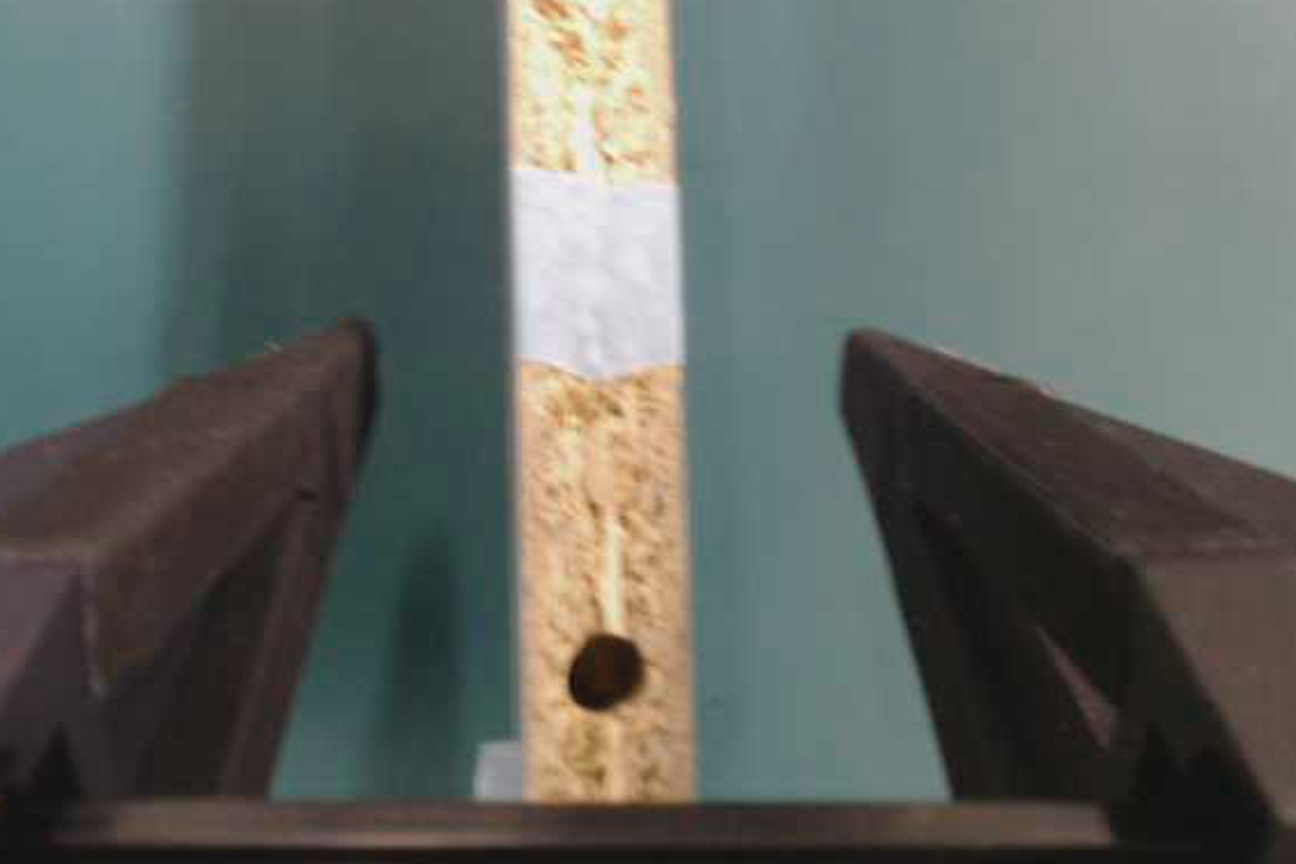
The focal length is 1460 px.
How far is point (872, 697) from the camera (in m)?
0.149
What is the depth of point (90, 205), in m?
0.151
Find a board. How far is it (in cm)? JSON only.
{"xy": [598, 113], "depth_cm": 11.3}
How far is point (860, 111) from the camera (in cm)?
15.7
